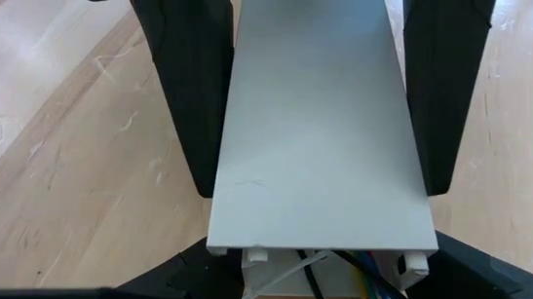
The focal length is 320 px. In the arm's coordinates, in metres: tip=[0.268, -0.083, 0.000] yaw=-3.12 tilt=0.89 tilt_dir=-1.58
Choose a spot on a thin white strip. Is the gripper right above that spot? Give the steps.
Thin white strip: pixel (280, 278)
Where the gripper would land: (313, 233)
Offset right in the picture: about -0.011 m
Offset up in the picture: about -0.014 m
Picture right, in the arm's axes = (cos(yaw), sin(yaw)) = (cos(-3.12), sin(-3.12)) = (-1.000, -0.022)
Picture up, in the arm's axes = (-sin(yaw), cos(yaw)) = (0.022, -1.000)
Move = offset right * picture right + offset up * picture up = -0.011 * (-1.000, -0.022) + (-0.014) * (0.022, -1.000) = (0.011, 0.014) m
New position = tip + move = (0.268, -0.083) + (0.011, 0.014) = (0.279, -0.069) m
Length of the move = sqrt(0.011^2 + 0.014^2) = 0.018 m
Lined up (within 0.02 m)? 0.018 < 0.02, so yes
